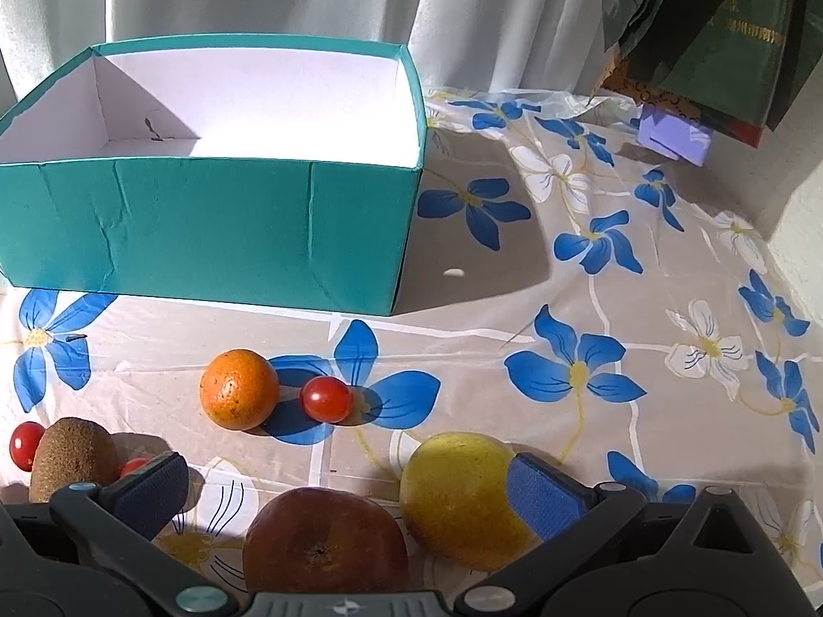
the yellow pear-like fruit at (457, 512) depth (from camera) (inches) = 8
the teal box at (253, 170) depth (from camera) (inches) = 9
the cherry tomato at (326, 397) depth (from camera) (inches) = 10
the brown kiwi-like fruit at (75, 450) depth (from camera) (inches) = 8
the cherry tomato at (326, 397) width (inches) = 1
